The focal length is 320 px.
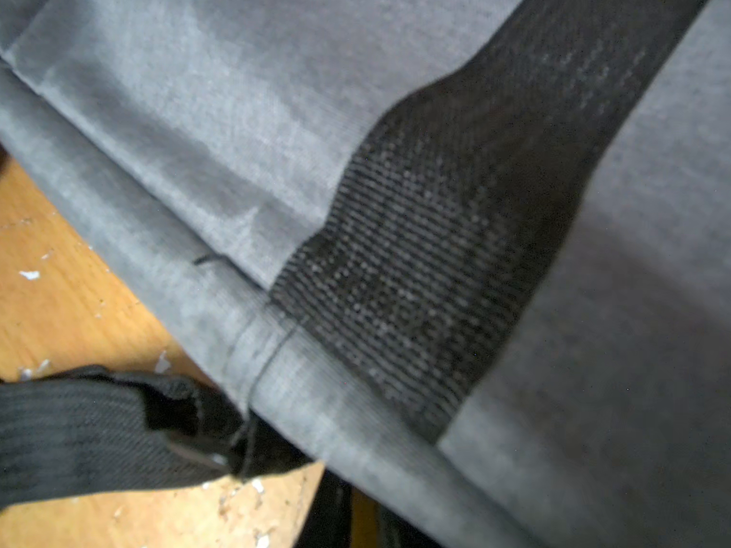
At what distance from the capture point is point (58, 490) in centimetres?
10.0

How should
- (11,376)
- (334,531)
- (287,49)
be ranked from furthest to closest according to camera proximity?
(11,376) → (287,49) → (334,531)

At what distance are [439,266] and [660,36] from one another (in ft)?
0.25

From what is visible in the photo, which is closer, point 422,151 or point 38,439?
point 422,151

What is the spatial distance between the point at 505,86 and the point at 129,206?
98 mm

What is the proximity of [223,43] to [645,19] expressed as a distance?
0.11 meters

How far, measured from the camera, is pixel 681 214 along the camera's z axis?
71 mm

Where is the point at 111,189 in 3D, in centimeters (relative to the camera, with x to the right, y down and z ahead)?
(-6.7, -2.1, 8.1)

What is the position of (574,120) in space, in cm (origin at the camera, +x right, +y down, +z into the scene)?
(4.8, -3.3, 7.7)

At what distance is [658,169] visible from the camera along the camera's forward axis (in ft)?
0.24

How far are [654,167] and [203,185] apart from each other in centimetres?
10.4

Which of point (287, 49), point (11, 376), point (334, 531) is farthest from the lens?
point (11, 376)

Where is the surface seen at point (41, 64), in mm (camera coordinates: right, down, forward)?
(-111, -67, 103)

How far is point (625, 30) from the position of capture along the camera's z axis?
0.08 m

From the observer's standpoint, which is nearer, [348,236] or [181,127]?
[348,236]

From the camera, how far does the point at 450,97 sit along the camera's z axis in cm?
7.8

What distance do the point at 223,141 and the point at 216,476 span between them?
0.09 m

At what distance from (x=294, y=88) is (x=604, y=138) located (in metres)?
0.07

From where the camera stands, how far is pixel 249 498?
9.8 cm

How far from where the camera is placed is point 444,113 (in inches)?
2.98

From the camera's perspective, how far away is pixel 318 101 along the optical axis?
7.7cm

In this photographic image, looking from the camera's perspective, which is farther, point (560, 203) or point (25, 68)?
point (25, 68)

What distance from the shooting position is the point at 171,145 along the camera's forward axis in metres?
0.09
